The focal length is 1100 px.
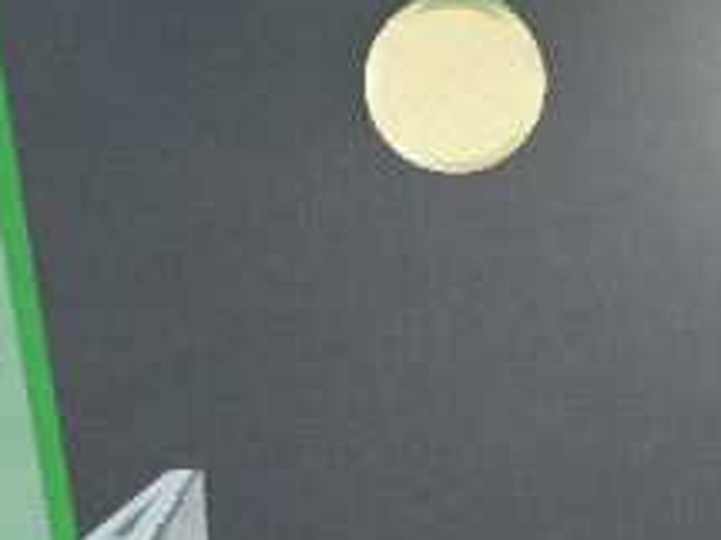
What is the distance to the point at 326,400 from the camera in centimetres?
49.5

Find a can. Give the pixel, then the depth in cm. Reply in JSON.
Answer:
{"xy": [454, 78], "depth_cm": 31.8}

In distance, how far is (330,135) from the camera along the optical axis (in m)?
0.462

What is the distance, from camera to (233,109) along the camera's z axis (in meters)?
0.463

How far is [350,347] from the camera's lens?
1.597 ft
